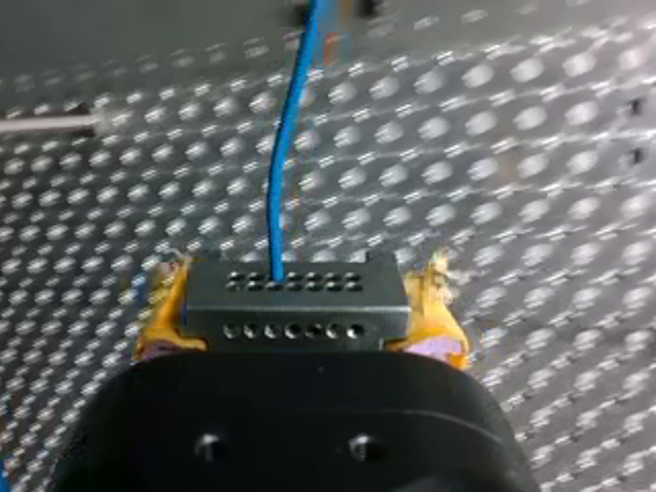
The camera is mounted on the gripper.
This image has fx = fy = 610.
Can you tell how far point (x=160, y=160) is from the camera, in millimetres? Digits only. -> 326
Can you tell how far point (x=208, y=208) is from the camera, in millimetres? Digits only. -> 325
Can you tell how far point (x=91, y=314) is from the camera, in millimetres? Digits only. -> 363
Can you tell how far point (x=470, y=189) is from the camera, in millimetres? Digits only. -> 286
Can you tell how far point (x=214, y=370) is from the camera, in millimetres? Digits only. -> 83
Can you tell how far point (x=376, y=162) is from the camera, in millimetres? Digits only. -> 295
